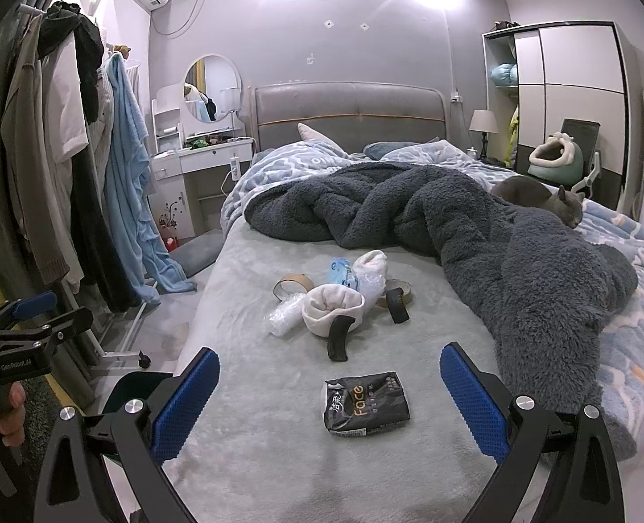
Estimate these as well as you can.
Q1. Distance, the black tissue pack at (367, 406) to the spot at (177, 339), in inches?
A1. Approximately 39.3 inches.

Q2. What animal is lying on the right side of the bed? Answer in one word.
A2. Cat

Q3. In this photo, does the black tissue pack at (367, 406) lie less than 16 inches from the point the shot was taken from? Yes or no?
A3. Yes.

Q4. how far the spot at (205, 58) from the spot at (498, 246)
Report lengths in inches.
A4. Approximately 86.3 inches.

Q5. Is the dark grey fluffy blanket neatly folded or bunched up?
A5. Bunched up

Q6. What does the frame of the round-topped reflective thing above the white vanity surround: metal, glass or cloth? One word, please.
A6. Glass

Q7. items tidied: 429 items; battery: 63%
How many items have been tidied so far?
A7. So far, 429 items have been tidied.

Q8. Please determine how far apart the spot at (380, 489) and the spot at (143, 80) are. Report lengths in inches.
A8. Approximately 92.8 inches.

